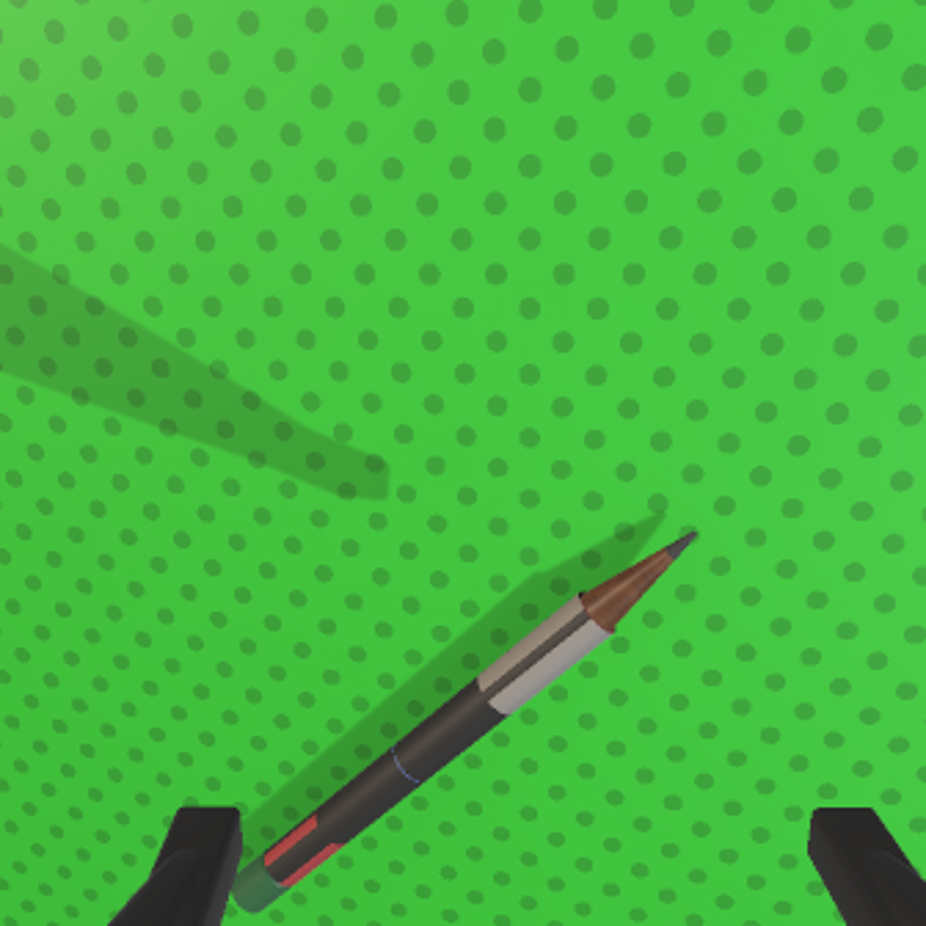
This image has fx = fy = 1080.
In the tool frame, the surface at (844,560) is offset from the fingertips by 63 millimeters right, 16 millimeters up and 63 millimeters forward.
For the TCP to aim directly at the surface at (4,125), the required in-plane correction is 91 millimeters left and 91 millimeters up.
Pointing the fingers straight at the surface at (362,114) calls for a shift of 25 millimeters left and 93 millimeters up.
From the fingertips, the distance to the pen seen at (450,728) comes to 74 millimeters.
